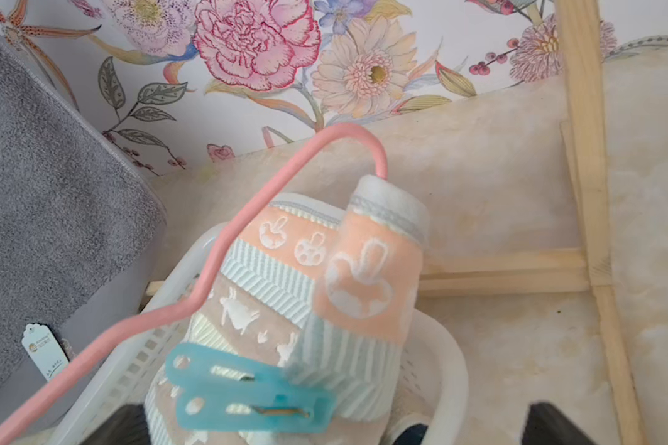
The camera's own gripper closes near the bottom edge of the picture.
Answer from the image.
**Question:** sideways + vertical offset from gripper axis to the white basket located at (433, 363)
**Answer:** right: 5.3 centimetres, then down: 9.0 centimetres

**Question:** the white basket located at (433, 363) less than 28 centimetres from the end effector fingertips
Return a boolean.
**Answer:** true

